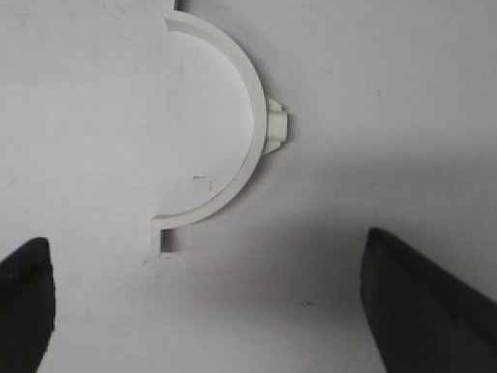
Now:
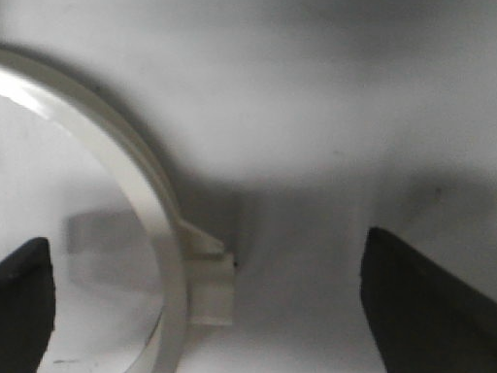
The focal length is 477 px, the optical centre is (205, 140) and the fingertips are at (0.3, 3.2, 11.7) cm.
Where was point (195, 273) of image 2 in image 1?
[270, 114]
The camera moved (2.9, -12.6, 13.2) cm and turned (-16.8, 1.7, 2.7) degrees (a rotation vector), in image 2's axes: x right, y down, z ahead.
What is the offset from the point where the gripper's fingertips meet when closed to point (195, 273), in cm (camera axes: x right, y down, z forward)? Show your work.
Same point in image 1: (270, 114)
Lens distortion: small
Without the rotation = (270, 114) rotated by (16.8, -1.7, -2.7) degrees = (254, -35)
Parallax in y = -35 - 273 = -308 px
Pixels from centre = -35 - 140 = -175 px
Depth = (focal length × move down - pixels from centre × move ahead) / parallax = (477 × (-12.6) - (-175) × 13.2) / (-308) = (-6010.2 - (-2310)) / (-308) = -3700.2 / (-308) = 12.0 cm
Right of the camera = (x - centre x) × depth / focal length = (195 - 205) × 12.0 / 477 = -0.3 cm
Down from the camera = (y - centre y) × depth / focal length = (273 - 140) × 12.0 / 477 = 3.3 cm
Offset = (right, down, depth) - fingertips = (-0.3, 3.3, 12.0) - (0.3, 3.2, 11.7) = (-0.6, 0.1, 0.3) cm
Would closing now pinch that exact spot? yes
